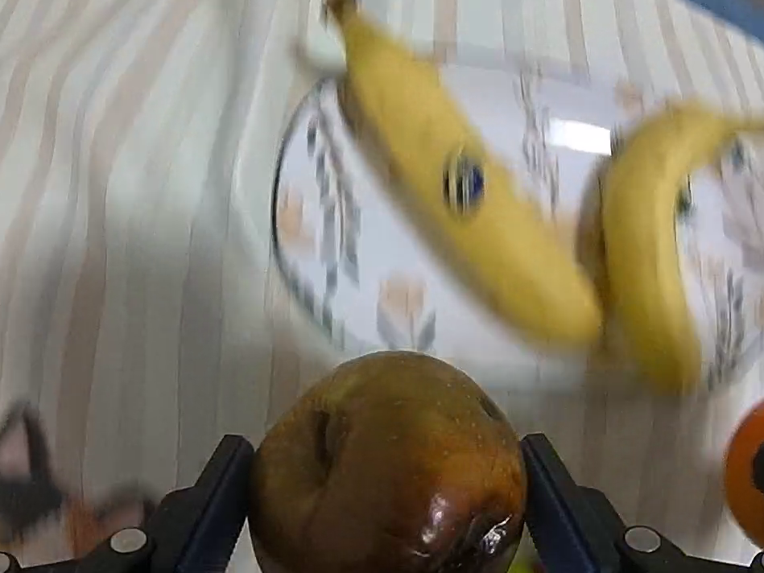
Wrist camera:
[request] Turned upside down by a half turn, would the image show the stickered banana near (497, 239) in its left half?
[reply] yes
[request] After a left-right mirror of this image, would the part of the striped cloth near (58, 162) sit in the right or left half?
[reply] right
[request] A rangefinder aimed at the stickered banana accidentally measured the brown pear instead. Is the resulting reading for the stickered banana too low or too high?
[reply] too low
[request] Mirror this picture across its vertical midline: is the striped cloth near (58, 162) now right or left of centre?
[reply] right
